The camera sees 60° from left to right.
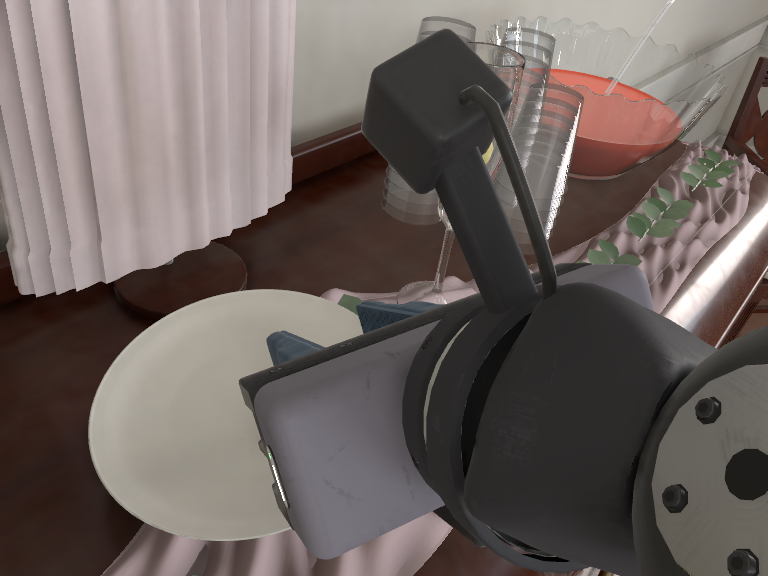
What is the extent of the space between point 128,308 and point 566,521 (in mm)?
512

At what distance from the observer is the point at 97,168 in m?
0.455

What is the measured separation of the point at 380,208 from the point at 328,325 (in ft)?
0.977

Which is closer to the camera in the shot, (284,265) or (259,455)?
(259,455)

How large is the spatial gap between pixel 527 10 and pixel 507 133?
3.689ft

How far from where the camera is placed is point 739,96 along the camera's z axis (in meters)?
3.032

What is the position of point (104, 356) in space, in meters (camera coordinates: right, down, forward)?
(-0.220, 0.054, 0.523)

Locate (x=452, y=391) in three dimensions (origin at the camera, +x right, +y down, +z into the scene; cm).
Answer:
(1.5, 2.3, 15.0)

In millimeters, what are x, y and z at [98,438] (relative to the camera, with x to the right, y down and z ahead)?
(-177, 93, 411)

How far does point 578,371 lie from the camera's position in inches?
4.84

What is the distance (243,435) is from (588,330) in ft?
1.116

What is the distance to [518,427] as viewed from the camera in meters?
0.131

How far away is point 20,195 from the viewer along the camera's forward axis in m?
0.439

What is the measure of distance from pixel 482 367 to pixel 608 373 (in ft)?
0.143

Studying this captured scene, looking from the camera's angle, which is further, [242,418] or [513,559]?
[242,418]

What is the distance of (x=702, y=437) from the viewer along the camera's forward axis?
0.296 feet

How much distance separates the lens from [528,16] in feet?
3.783

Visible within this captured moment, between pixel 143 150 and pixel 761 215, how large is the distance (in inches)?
32.08

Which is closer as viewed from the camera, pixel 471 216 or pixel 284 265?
pixel 471 216

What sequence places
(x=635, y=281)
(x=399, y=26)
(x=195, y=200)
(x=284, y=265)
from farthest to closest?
(x=399, y=26) → (x=284, y=265) → (x=195, y=200) → (x=635, y=281)

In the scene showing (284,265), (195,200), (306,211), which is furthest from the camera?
(306,211)

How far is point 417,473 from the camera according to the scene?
0.605ft

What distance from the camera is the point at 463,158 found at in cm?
15.1
